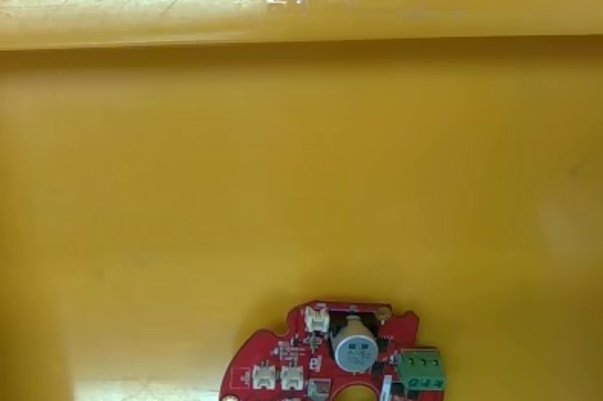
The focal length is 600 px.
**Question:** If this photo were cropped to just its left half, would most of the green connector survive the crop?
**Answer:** No.

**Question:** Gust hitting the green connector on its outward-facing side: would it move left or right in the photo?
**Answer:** Left.

